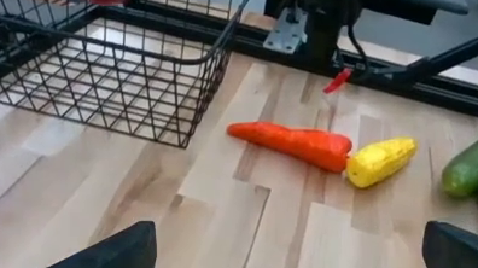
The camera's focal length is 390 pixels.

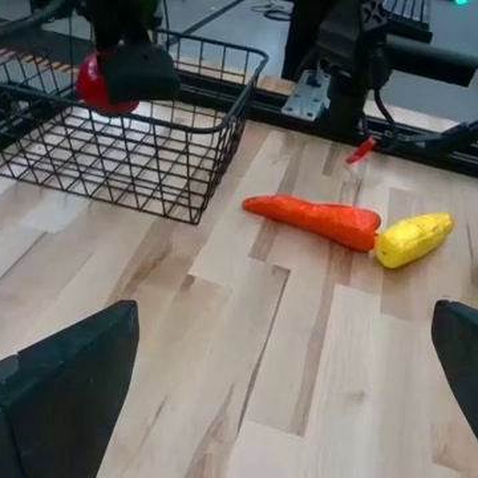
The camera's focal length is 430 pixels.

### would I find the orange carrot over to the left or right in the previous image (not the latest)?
right

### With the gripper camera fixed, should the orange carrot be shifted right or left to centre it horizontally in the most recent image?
left

